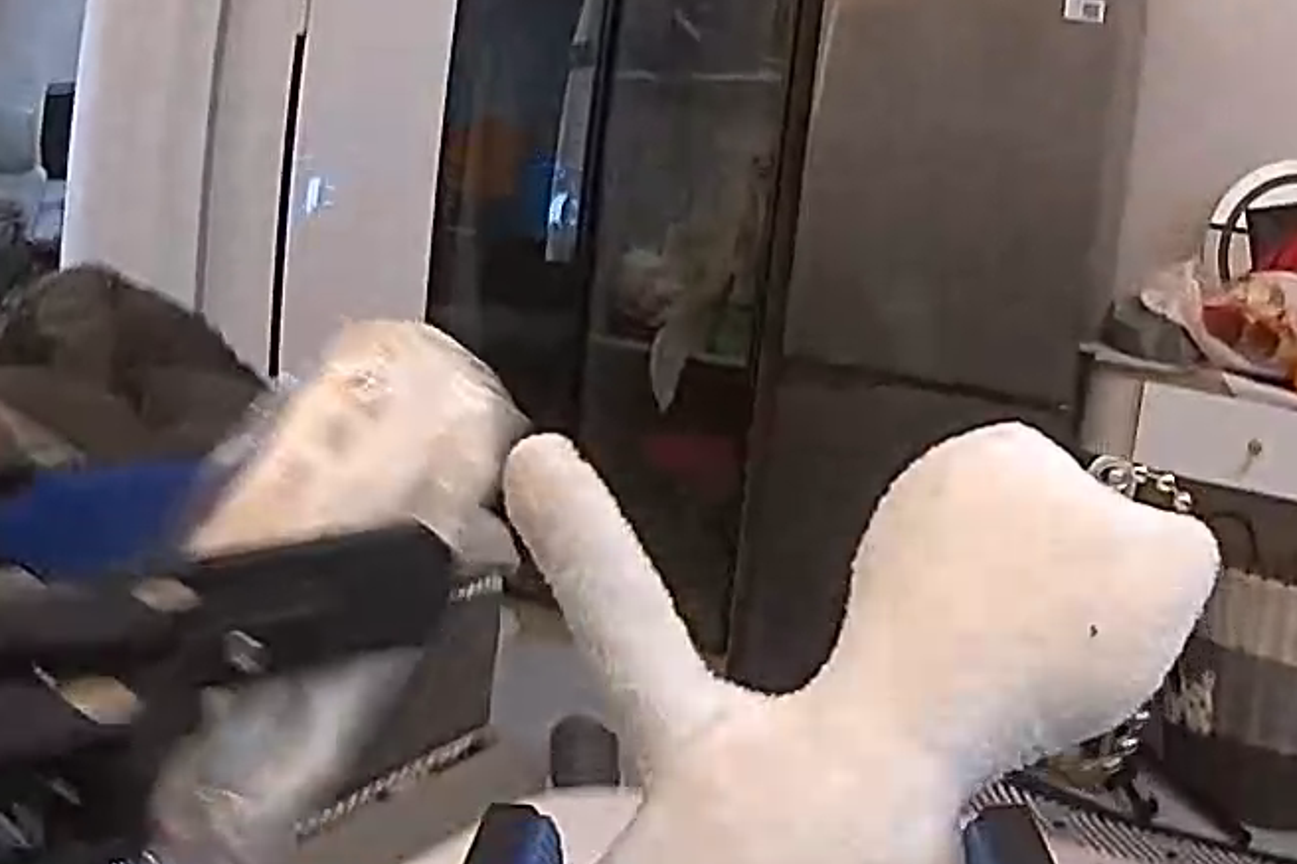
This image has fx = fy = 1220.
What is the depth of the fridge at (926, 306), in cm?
189.9
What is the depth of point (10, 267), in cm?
242.9
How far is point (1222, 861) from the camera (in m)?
1.75
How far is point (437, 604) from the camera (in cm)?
16.7
